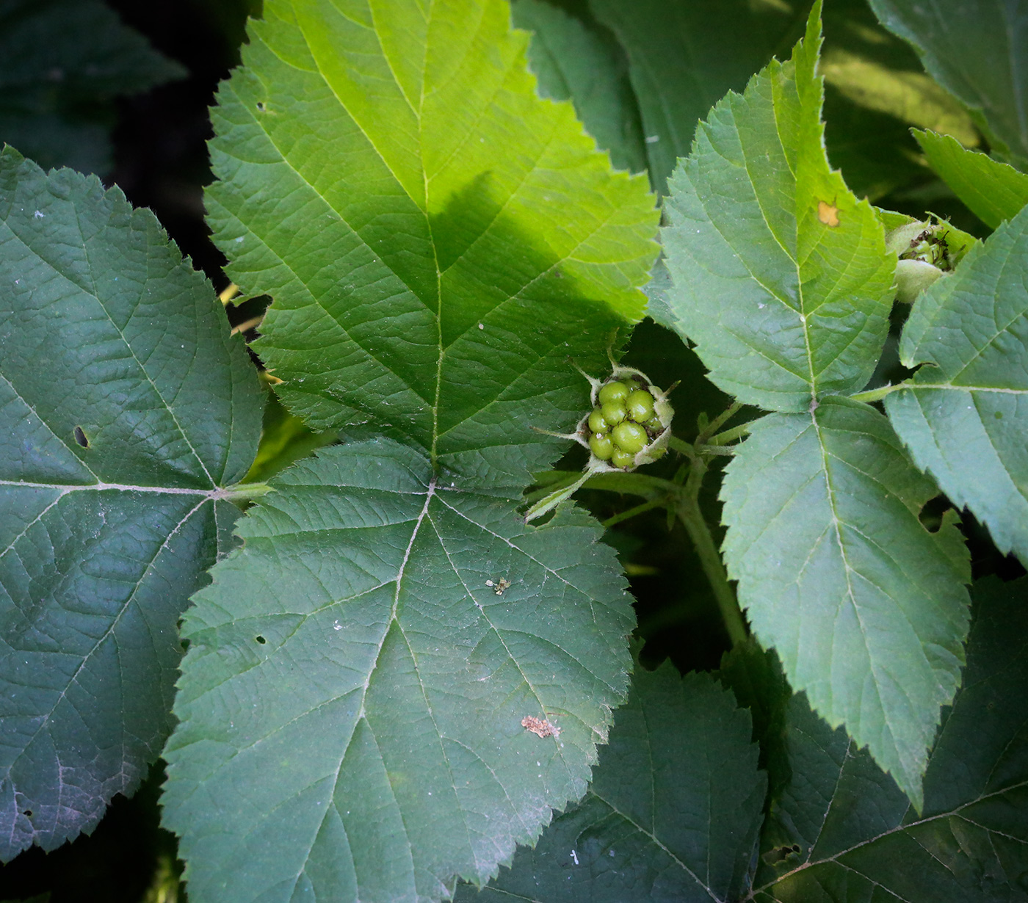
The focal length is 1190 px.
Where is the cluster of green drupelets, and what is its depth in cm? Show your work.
Position in the image: (623, 422)
Opposite edges: (614, 465), (632, 378)
Span in the image = sqrt((632 - 614)**2 + (465 - 378)**2) = 89 px
Physical span ~ 1.1 cm
Distance = focal length * physical span / span in the image = 1190 * 1.1 / 89 = 14.7 cm
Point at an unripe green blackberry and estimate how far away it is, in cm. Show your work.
Position in the image: (616, 429)
Opposite edges: (529, 520), (675, 385)
Span in the image = sqrt((675 - 529)**2 + (520 - 385)**2) = 199 px
Physical span ~ 2.5 cm
Distance = focal length * physical span / span in the image = 1190 * 2.5 / 199 = 14.9 cm
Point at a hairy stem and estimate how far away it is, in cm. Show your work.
Position in the image: (708, 553)
Opposite edges: (694, 461), (737, 644)
Span in the image = sqrt((737 - 694)**2 + (644 - 461)**2) = 188 px
Physical span ~ 2.9 cm
Distance = focal length * physical span / span in the image = 1190 * 2.9 / 188 = 18.4 cm
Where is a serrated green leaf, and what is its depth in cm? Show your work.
Position in the image: (848, 576)
Opposite edges: (789, 416), (919, 804)
Span in the image = sqrt((919 - 789)**2 + (804 - 416)**2) = 409 px
Physical span ~ 4.9 cm
Distance = focal length * physical span / span in the image = 1190 * 4.9 / 409 = 14.3 cm
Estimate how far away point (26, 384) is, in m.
0.164
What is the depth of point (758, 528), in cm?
14.4
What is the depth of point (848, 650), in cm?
14.1
